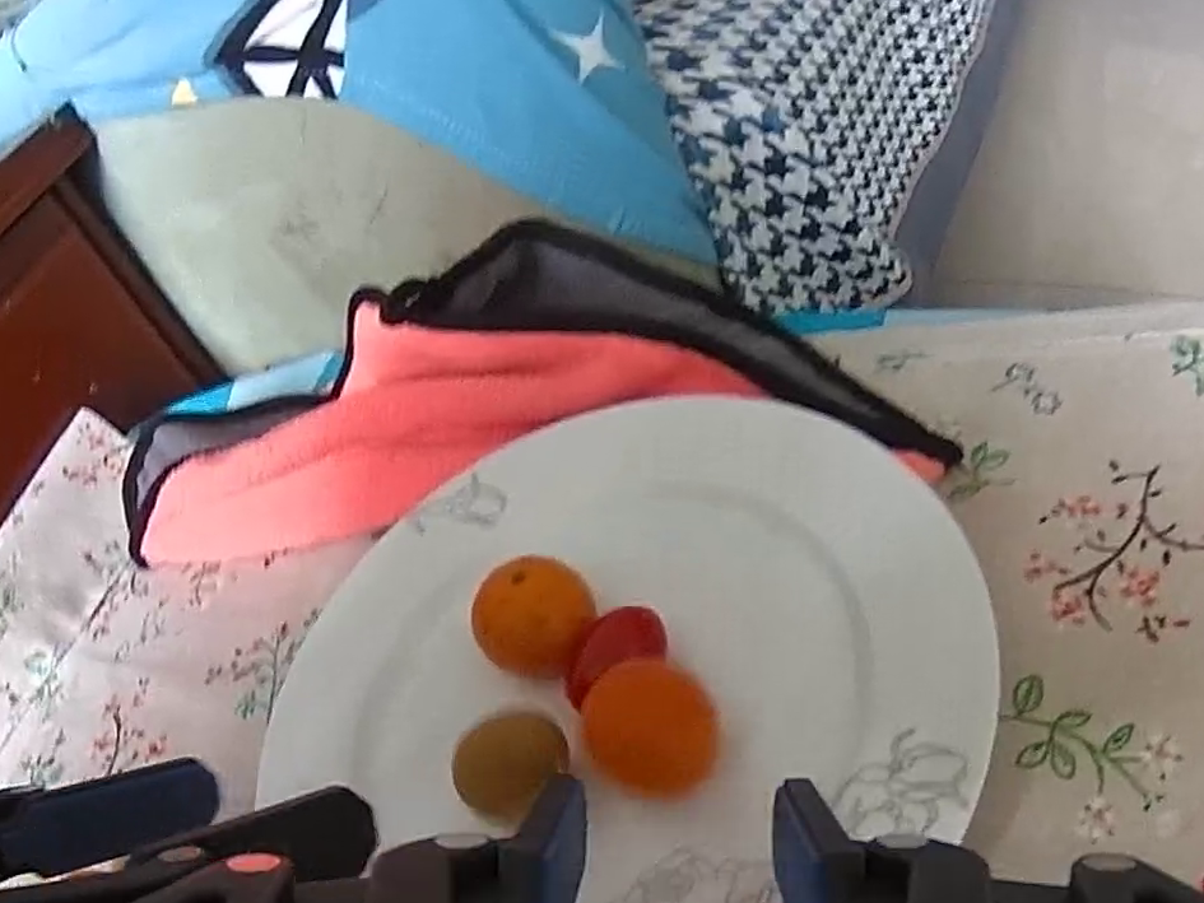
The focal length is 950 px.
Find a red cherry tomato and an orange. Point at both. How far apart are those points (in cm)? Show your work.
Red cherry tomato: pixel (630, 631), depth ≈ 23.5 cm
Orange: pixel (530, 613), depth ≈ 24.0 cm
Difference in the image plane ≈ 2.6 cm
Depth difference = 24.0 - 23.5 = 0.5 cm
Distance = sqrt(difference in the image plane^2 + depth difference^2) = sqrt(2.6^2 + 0.5^2) = 2.6 cm
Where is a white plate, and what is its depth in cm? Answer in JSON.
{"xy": [813, 585], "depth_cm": 24.2}
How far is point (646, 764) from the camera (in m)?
0.211
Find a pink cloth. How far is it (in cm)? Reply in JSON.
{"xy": [424, 400], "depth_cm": 31.9}
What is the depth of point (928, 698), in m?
0.205
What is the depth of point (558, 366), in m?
0.309
